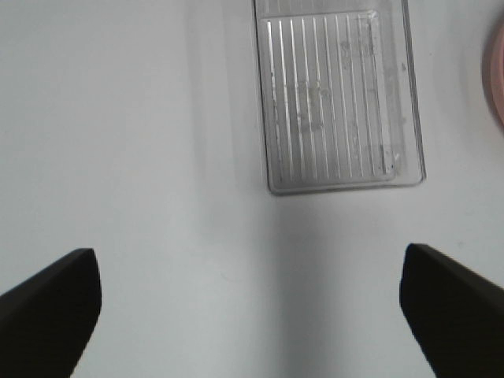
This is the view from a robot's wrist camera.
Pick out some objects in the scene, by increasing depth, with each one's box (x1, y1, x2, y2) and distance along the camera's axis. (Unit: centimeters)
- pink round object: [491, 27, 504, 124]; 36.4 cm
- clear plastic tray: [255, 0, 425, 195]; 38.2 cm

